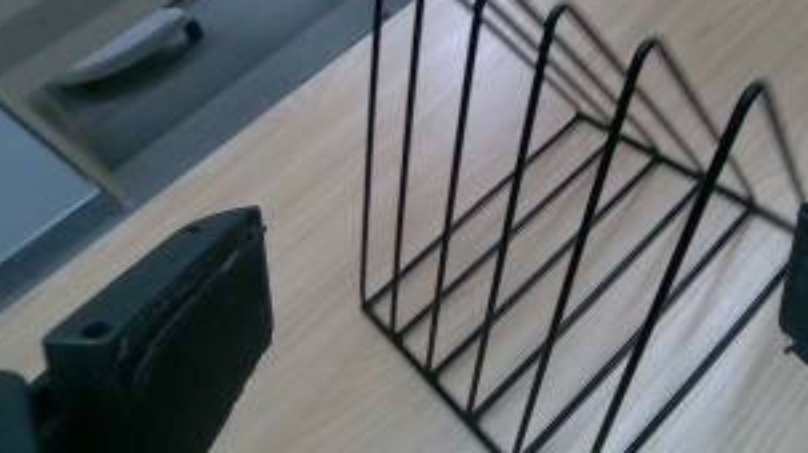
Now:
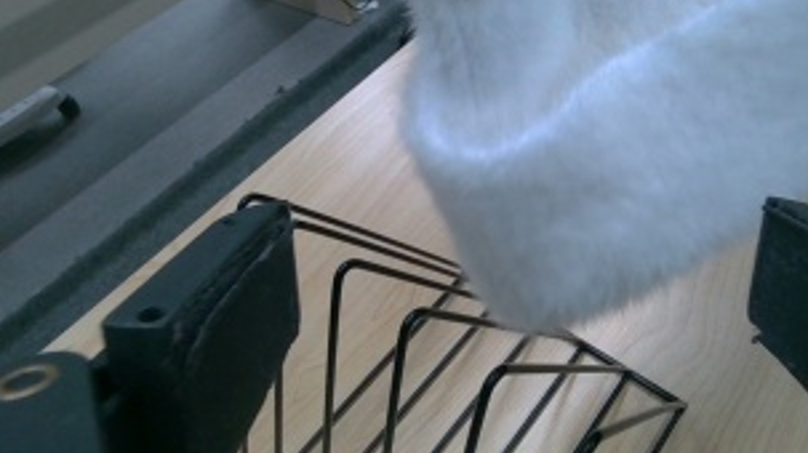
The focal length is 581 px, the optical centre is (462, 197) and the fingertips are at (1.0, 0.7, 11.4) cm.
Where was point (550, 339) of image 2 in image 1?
[668, 174]
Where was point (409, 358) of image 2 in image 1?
[525, 183]
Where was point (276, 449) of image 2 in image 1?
[395, 254]
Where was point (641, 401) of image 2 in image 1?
[765, 233]
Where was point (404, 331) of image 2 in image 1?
[520, 160]
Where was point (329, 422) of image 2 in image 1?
[448, 231]
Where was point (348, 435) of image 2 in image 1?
[463, 245]
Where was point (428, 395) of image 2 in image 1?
[540, 219]
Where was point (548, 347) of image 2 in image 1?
[662, 185]
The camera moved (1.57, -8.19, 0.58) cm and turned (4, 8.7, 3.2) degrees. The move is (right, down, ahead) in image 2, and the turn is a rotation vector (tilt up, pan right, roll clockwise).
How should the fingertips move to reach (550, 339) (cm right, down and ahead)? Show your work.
In image 1: (668, 174)
Lens distortion: small
Corrected for the turn = (668, 174) rotated by (-4, -8.7, -3.2) degrees = (573, 206)
Shift in y = 206 − 339 = -133 px
Pixels from centre = 206 − 197 = 9 px
Depth = (focal length × move down − pixels from centre × move ahead) ÷ shift = (581 × (-8.19) − 9 × 0.58) ÷ (-133) = (-4758.39 − 5.22) ÷ (-133) = -4763.61 ÷ (-133) = 35.8 cm
Right of the camera = (x − centre x) × depth ÷ focal length = (550 − 462) × 35.8 ÷ 581 = 5.4 cm
Down from the camera = (y − centre y) × depth ÷ focal length = (339 − 197) × 35.8 ÷ 581 = 8.7 cm
Offset = (right, down, depth) − fingertips = (5.4, 8.7, 35.8) − (1.0, 0.7, 11.4) = (4.4, 8.0, 24.4) cm
Between the fingers? no
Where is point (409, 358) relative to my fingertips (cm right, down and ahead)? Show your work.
In image 1: (525, 183)
Lens distortion: small
Corrected for the turn = (525, 183) rotated by (-4, -8.7, -3.2) degrees = (437, 223)
Shift in y = 223 − 358 = -135 px
Pixels from centre = 223 − 197 = 26 px
Depth = (focal length × move down − pixels from centre × move ahead) ÷ shift = (581 × (-8.19) − 26 × 0.58) ÷ (-135) = (-4758.39 − 15.08) ÷ (-135) = -4773.47 ÷ (-135) = 35.4 cm
Right of the camera = (x − centre x) × depth ÷ focal length = (409 − 462) × 35.4 ÷ 581 = -3.2 cm
Down from the camera = (y − centre y) × depth ÷ focal length = (358 − 197) × 35.4 ÷ 581 = 9.8 cm
Offset = (right, down, depth) − fingertips = (-3.2, 9.8, 35.4) − (1.0, 0.7, 11.4) = (-4.2, 9.1, 24.0) cm
Between the fingers? no
